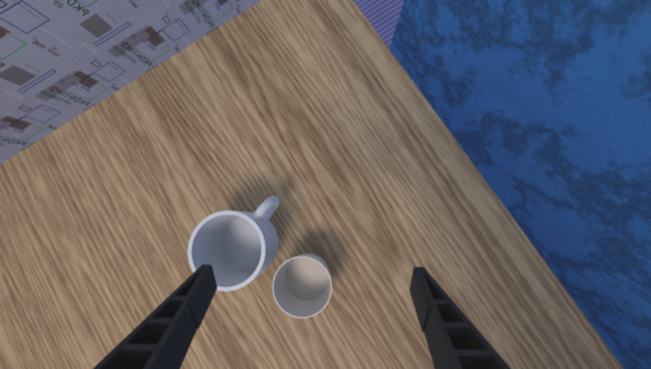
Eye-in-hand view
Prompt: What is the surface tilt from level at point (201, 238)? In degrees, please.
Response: 90°.

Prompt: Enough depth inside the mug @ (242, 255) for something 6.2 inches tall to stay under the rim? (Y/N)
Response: N.

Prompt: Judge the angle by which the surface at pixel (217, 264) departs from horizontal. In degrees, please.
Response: 89°.

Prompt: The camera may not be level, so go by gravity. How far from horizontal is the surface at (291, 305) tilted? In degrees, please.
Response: 86°.

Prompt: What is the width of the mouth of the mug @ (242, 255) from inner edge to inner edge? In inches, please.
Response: 3.0 inches.

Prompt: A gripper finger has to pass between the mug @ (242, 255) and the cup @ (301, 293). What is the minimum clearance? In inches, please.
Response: 0.6 inches.

